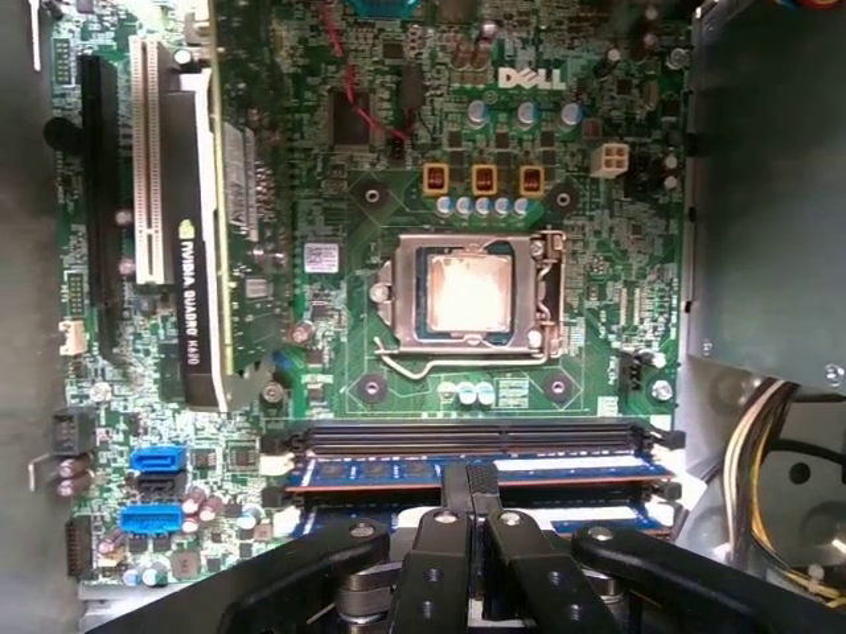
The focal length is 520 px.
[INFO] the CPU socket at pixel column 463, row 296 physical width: 5.1 centimetres
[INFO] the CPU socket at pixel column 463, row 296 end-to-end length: 7.3 centimetres
